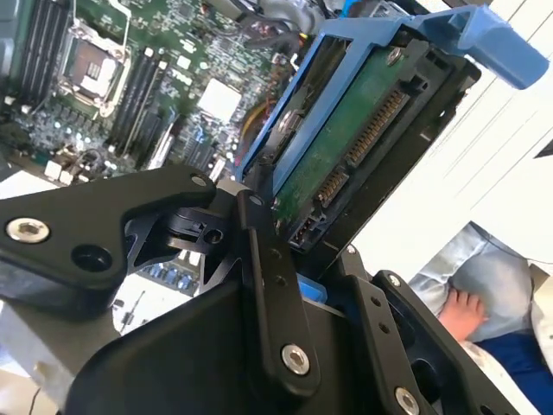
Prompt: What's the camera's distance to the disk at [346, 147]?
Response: Its depth is about 10.8 centimeters.

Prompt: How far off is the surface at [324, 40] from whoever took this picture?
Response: Looks like 18.1 centimeters.

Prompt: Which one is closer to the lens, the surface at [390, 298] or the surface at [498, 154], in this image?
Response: That's the surface at [390, 298].

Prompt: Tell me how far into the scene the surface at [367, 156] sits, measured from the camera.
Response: Close to 10.5 centimeters.

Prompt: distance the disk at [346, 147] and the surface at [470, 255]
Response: It's about 87.3 centimeters.

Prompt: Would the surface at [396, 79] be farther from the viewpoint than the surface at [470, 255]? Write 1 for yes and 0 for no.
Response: 0

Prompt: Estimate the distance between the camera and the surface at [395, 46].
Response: Maybe 10.7 centimeters.

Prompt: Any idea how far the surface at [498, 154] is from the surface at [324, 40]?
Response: Roughly 48.0 centimeters in a straight line.

